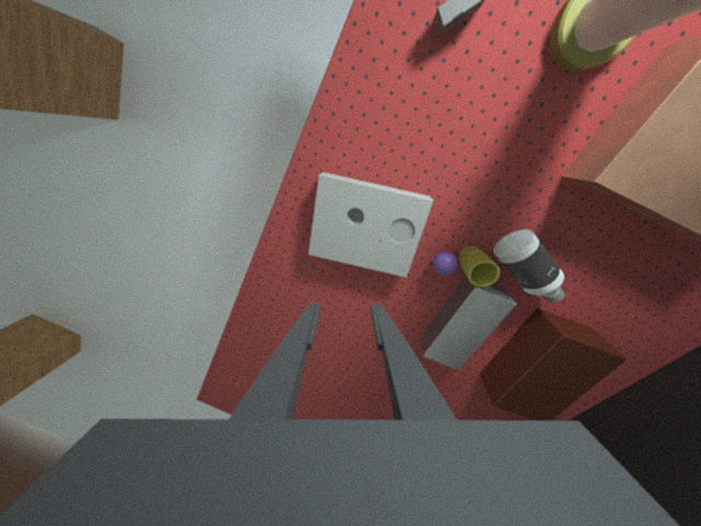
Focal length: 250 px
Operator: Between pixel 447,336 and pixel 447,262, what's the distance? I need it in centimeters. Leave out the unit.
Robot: 15.3
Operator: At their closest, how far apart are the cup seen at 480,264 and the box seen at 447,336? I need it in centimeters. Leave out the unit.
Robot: 1.2
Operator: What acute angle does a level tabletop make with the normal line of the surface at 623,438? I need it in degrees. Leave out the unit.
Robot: 0
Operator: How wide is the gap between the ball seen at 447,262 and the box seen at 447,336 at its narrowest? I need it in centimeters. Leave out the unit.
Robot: 3.5
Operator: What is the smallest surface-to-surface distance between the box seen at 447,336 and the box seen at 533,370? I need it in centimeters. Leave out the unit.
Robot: 7.9
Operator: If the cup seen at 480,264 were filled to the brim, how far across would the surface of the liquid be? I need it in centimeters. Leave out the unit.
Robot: 4.1
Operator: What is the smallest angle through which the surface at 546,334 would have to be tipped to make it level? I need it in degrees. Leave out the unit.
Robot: 90
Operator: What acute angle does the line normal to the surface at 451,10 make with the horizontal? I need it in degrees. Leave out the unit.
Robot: 89
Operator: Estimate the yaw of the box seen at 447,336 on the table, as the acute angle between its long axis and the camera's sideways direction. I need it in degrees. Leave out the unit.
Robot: 68
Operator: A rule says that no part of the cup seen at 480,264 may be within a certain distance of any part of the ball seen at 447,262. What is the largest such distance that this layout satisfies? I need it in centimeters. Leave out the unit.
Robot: 0.6
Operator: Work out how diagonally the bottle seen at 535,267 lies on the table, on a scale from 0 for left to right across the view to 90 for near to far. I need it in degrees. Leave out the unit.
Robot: 45
